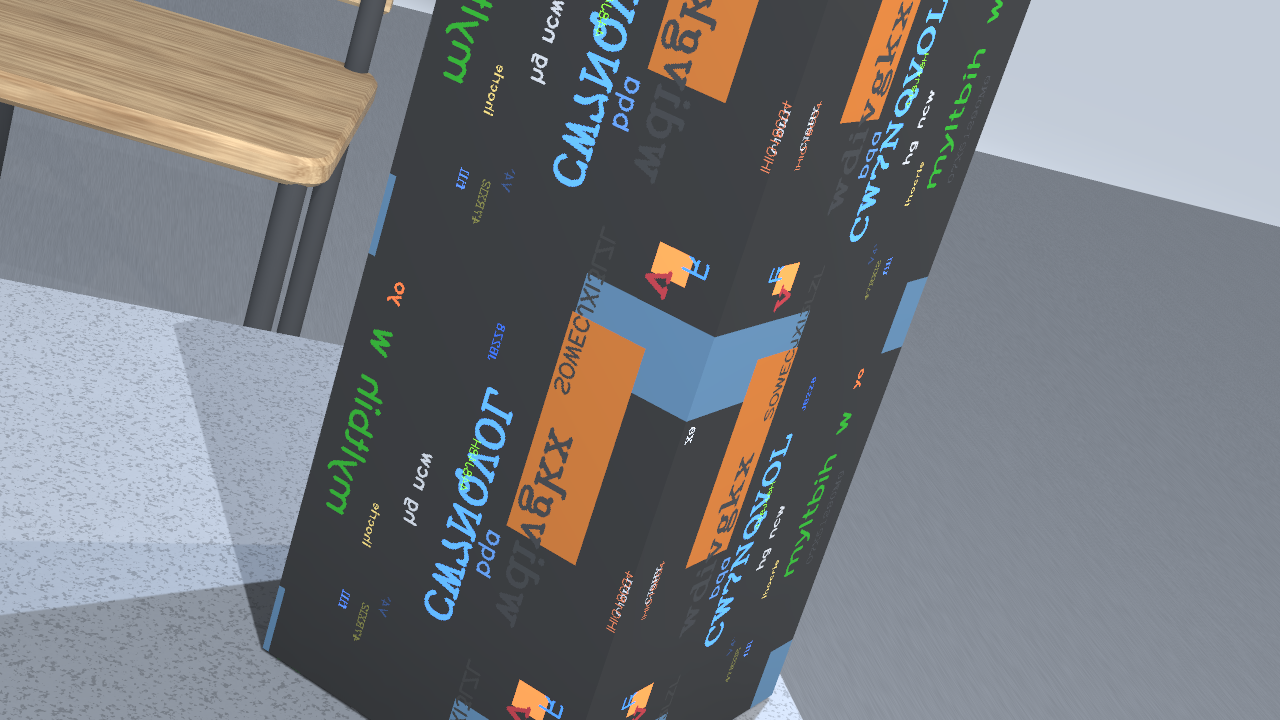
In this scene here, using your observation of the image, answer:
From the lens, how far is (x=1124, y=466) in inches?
128.20

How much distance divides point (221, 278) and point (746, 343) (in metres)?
2.55

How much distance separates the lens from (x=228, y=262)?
9.502ft

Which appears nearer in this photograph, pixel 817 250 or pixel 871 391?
pixel 817 250

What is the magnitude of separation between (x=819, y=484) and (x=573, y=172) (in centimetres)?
10.2

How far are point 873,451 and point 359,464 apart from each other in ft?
8.60

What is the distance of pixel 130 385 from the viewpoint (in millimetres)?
504

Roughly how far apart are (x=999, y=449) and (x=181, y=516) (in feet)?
9.14

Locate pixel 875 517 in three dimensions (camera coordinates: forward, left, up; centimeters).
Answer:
(273.9, -32.4, -21.7)

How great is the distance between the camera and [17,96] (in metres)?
1.88

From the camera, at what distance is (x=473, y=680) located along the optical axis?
1.246 ft

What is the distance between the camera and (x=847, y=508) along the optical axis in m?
2.74

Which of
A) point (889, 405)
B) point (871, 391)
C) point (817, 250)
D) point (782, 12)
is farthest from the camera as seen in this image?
point (889, 405)

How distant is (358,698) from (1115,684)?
2.20 meters

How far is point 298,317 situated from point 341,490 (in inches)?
79.04

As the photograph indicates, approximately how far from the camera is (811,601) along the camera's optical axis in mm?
2432

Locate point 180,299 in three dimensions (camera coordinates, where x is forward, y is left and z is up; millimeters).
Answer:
(2714, 627, 82)

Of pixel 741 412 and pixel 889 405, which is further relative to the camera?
pixel 889 405

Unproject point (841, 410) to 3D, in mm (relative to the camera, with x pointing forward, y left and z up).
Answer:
(410, -41, -10)

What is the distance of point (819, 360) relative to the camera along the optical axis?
1.269ft

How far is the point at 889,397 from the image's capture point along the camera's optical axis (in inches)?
126.88

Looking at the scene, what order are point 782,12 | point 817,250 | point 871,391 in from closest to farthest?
point 782,12 < point 817,250 < point 871,391
